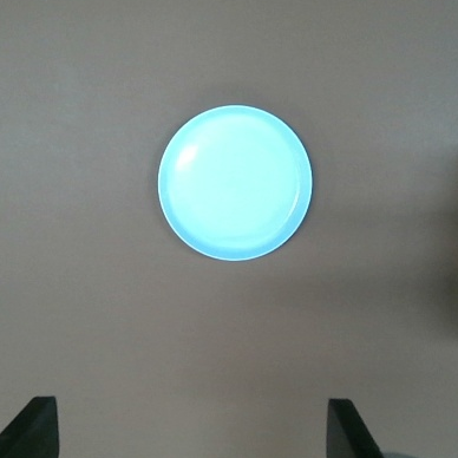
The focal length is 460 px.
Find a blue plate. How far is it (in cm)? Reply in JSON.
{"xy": [234, 169], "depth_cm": 56.2}
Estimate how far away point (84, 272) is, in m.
0.590
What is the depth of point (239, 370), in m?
0.608
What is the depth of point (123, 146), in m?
0.564
